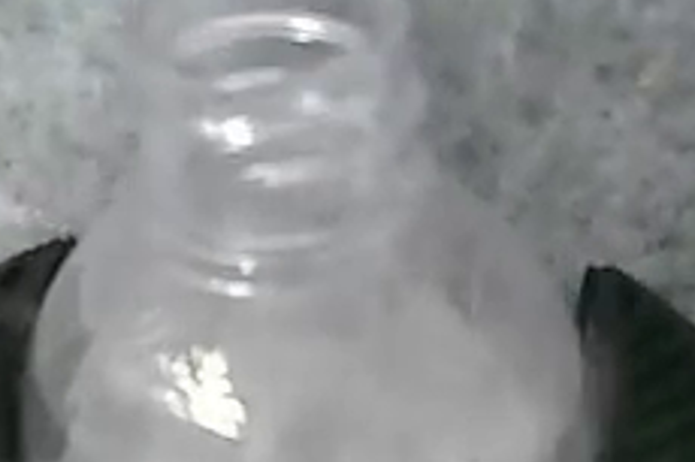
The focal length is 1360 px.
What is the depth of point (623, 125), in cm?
12.7
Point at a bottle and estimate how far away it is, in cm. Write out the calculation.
Pixel: (213, 312)
Endpoints: (28, 380), (578, 380)
Span in pixels = 578 - 28 = 550 px
Physical span ≈ 4.8 cm
Depth = focal length · physical span / span in pixels = 1360 · 4.8 / 550 = 11.9 cm
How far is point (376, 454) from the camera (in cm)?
11.6
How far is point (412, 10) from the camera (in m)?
0.123
